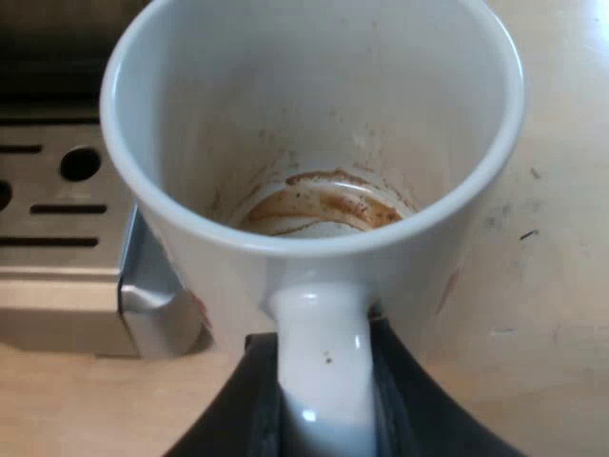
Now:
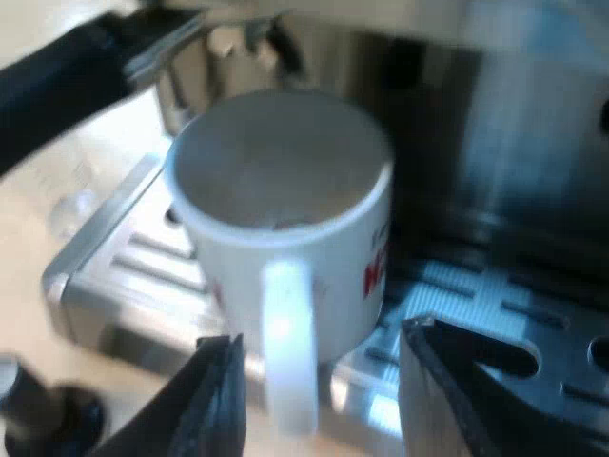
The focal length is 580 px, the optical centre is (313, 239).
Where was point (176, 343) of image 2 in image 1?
out of view
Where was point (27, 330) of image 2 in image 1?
out of view
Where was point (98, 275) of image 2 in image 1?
out of view
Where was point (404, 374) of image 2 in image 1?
out of view
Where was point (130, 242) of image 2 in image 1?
out of view
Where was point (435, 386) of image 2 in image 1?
on the gripper
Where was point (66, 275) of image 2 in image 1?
out of view
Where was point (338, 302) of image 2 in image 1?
out of view
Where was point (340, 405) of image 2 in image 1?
out of view
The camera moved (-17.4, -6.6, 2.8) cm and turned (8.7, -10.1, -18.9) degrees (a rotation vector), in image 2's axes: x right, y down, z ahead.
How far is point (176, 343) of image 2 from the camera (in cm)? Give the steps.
Match in image 1: out of view, so can't triangulate
Depth by eye ~ 27.8 cm
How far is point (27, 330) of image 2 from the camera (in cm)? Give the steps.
Match in image 1: out of view, so can't triangulate
Depth by eye ~ 34.0 cm
